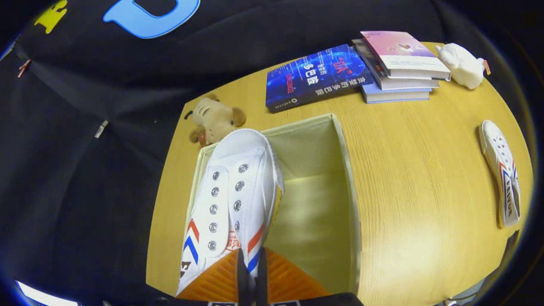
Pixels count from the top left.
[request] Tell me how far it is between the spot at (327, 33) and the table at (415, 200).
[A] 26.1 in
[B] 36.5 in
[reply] [A] 26.1 in
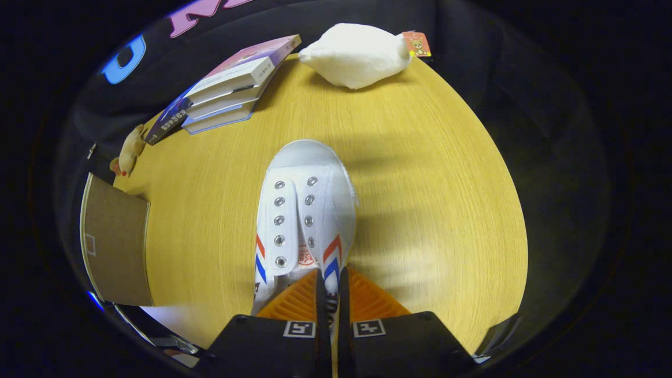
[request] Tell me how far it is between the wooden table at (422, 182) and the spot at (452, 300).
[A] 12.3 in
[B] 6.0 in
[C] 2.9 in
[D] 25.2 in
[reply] [B] 6.0 in
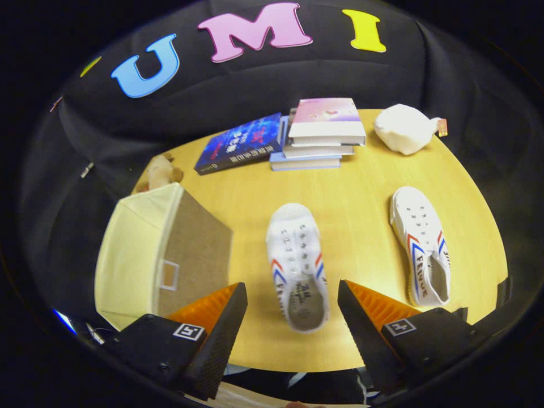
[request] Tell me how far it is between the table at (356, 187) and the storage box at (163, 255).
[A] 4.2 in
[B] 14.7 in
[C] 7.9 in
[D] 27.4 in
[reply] [B] 14.7 in
